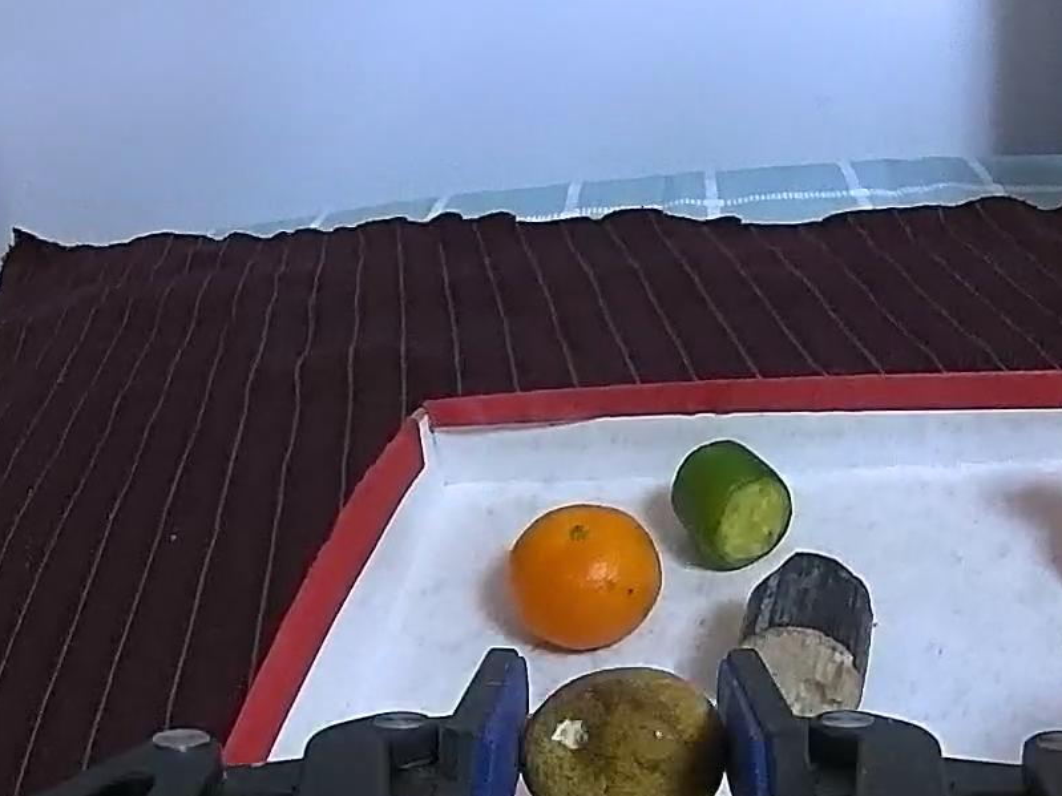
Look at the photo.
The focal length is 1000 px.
[request] Were this image turned on its side clockwise, would the dark stub located at (808,631) be shown below or above the orange located at (586,578)?
[reply] Below.
[request] If a sonar at the camera pinged, whose echo would come back last, the orange located at (586,578) or the brownish-yellow fruit located at (622,755)?
[reply] The orange.
[request] Hauling the dark stub located at (808,631) over to the orange located at (586,578), which side of the dark stub located at (808,631) is the leading side, right or left?
[reply] Left.
